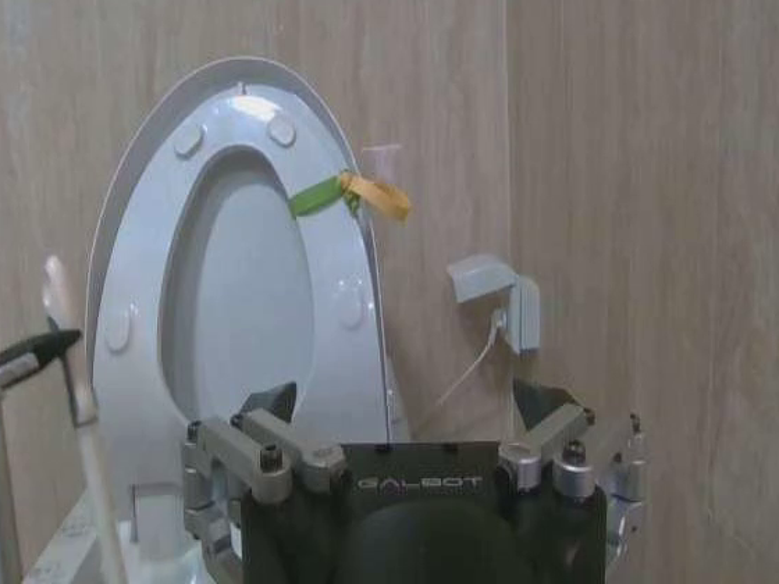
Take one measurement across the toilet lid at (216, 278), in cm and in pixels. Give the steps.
Real size: about 36.8 cm
Edges: (88, 303), (374, 249)
Size in pixels = sqrt((374 - 88)^2 + (303 - 249)^2) = 291 px
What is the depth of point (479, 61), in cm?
91.0
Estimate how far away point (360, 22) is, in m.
0.884
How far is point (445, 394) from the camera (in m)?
0.961
